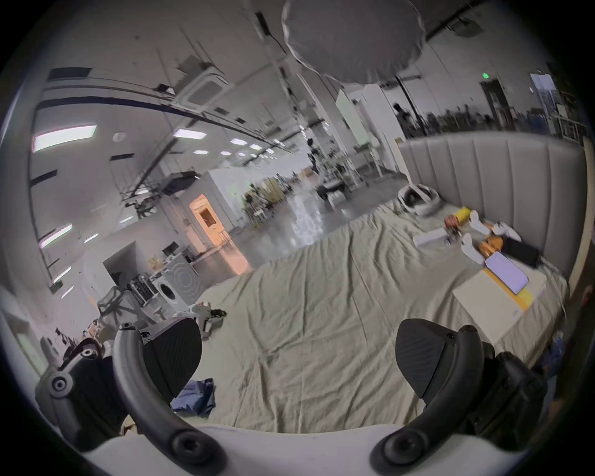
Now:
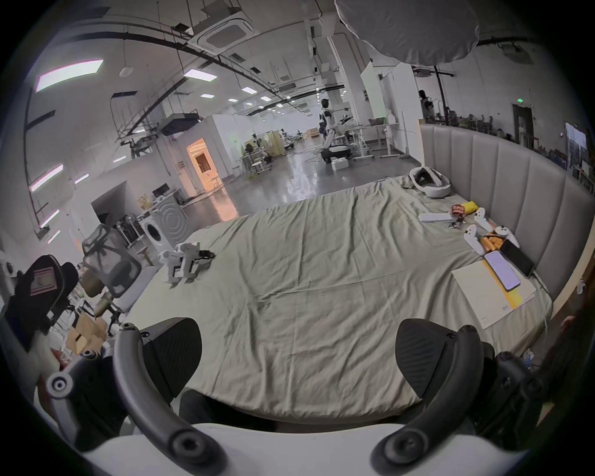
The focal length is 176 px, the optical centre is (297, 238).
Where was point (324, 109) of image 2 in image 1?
[311, 147]
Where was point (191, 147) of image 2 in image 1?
[194, 204]
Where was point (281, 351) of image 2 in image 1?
[290, 400]
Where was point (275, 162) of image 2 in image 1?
[276, 208]
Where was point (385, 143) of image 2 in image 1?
[374, 167]
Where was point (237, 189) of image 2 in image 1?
[245, 240]
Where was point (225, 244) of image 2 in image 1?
[234, 301]
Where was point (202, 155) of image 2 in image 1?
[205, 211]
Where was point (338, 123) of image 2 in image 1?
[327, 157]
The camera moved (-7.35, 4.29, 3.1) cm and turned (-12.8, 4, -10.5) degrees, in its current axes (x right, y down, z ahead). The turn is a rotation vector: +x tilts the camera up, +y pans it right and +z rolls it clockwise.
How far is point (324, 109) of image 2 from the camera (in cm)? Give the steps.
Match in image 1: (311, 147)
Lens distortion: too large to triangulate
Depth by eye ≈ 327.6 cm
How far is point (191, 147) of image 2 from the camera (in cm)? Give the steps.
Match in image 1: (194, 204)
Lens distortion: too large to triangulate
Depth by eye ≈ 622.5 cm
